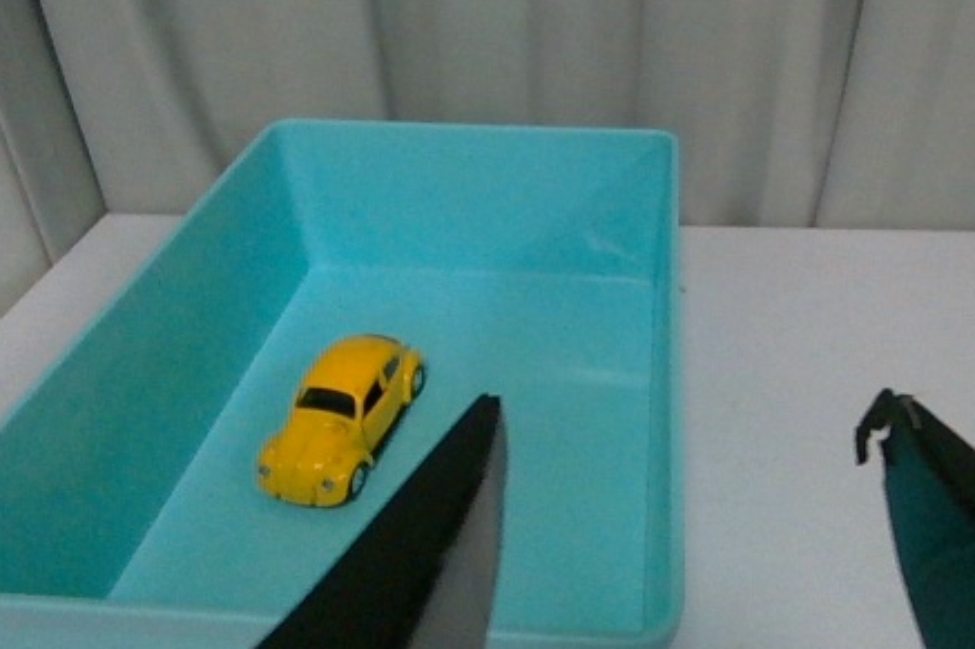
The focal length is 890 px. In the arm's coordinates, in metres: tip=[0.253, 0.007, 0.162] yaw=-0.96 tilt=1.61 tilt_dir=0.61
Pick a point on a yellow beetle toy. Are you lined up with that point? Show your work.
Yellow beetle toy: at (342, 418)
Where the gripper would land if lowered vertically: below the picture
Gap right in the picture ≈ -0.119 m
Gap up in the picture ≈ 0.232 m
Picture right, in the arm's axes = (cos(yaw), sin(yaw)) = (cos(-0.96), sin(-0.96)) = (0.574, -0.819)
Picture up, in the arm's axes = (-sin(yaw), cos(yaw)) = (0.819, 0.574)
Move = gap right · picture right + gap up · picture up = -0.119 · (0.574, -0.819) + 0.232 · (0.819, 0.574) = (0.122, 0.231) m
Target = tip + move = (0.253, 0.007) + (0.122, 0.231) = (0.375, 0.238) m
Distance to move = √(0.122² + 0.231²) = 0.261 m
Lined up (within 0.02 m)? 0.261 ≥ 0.02, so no
